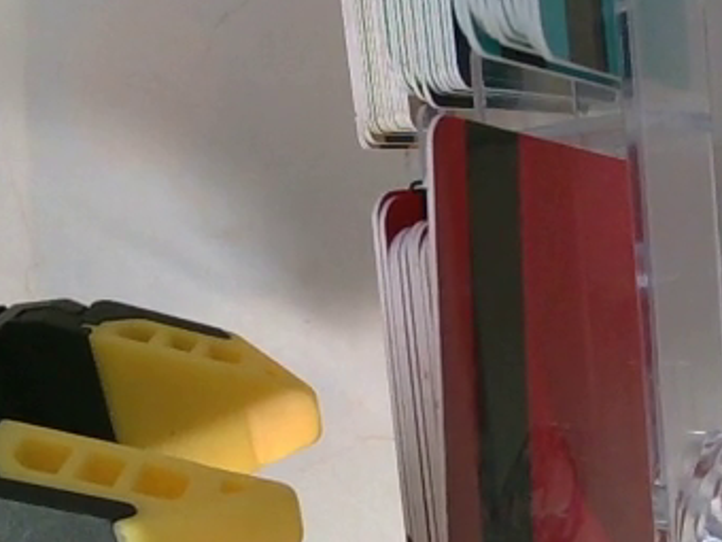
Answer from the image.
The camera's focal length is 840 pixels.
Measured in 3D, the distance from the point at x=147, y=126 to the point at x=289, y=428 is 174 mm.
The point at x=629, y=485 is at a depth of 100 mm.
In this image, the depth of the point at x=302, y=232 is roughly 281 mm.
